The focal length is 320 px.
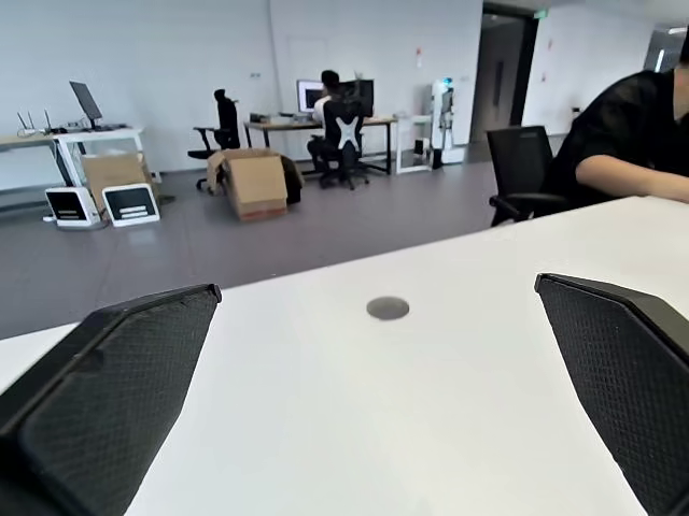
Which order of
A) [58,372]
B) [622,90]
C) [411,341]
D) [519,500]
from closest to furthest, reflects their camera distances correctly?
[58,372]
[519,500]
[411,341]
[622,90]

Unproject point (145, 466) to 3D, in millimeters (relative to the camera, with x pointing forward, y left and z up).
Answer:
(67, 43, -39)

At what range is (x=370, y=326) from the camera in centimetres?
38.5

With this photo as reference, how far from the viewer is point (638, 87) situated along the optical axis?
36.06 inches

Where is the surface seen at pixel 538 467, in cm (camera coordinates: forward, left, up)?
(23.7, -13.4, -14.0)

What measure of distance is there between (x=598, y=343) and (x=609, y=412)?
0.048 feet

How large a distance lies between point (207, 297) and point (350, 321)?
0.31 metres

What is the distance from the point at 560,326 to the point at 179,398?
3.95 inches

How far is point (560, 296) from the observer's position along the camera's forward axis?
0.09m

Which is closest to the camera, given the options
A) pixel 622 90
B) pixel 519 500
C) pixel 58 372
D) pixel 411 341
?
pixel 58 372

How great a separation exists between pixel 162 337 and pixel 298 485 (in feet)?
0.66

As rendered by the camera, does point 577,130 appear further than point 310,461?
Yes

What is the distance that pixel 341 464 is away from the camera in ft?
0.78

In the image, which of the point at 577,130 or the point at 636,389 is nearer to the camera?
the point at 636,389

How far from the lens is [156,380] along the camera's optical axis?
7.0 cm

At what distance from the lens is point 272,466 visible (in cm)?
23.7

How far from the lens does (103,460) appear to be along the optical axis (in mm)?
56

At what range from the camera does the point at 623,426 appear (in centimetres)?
6.6

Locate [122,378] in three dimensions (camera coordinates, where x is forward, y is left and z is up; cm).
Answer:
(6.1, 4.4, -1.9)

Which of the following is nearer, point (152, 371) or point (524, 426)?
point (152, 371)

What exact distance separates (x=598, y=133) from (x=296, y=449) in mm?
1179

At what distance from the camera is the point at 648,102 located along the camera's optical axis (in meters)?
0.90
